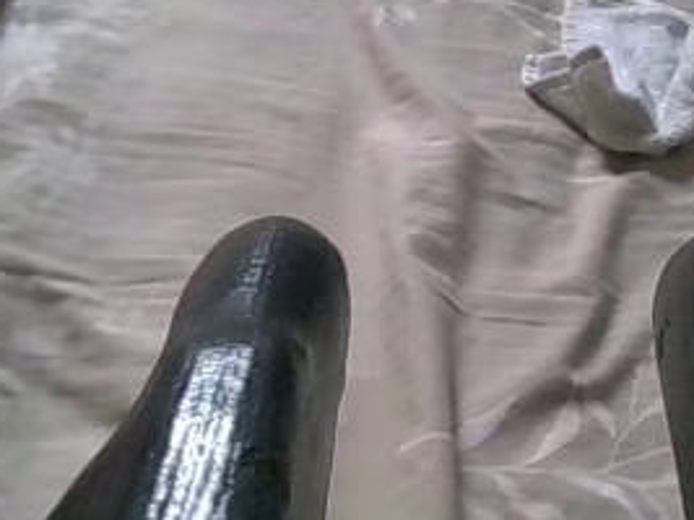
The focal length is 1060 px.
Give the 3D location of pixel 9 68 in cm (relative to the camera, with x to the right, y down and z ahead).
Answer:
(-19.7, -11.2, 62.5)

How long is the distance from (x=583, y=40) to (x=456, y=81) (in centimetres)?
9.9

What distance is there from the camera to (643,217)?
58.9 centimetres

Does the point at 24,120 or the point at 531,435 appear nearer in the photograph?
the point at 531,435

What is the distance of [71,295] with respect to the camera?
51.5 centimetres

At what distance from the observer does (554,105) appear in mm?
649

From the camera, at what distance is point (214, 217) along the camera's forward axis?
56.0 centimetres

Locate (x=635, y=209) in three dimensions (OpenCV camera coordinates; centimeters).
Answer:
(16.7, -2.9, 59.4)

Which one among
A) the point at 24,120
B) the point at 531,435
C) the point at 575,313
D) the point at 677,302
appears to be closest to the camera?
the point at 677,302

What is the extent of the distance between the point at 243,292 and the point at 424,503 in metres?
0.376

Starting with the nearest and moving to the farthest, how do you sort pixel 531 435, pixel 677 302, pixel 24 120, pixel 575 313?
pixel 677 302 < pixel 531 435 < pixel 575 313 < pixel 24 120

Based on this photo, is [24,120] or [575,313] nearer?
[575,313]

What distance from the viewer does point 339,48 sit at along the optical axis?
26.45 inches

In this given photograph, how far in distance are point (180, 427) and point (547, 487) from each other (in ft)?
1.349

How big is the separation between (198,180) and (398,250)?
119mm

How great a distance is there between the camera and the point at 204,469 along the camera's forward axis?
0.211ft

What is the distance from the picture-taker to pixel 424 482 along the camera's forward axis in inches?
17.73

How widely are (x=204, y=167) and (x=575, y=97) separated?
0.235 meters

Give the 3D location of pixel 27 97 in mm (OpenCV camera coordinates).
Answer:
(-182, -93, 611)

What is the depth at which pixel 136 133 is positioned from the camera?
0.600 m

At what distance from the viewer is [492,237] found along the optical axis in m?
0.564

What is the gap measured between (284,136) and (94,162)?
107mm

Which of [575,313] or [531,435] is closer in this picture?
[531,435]
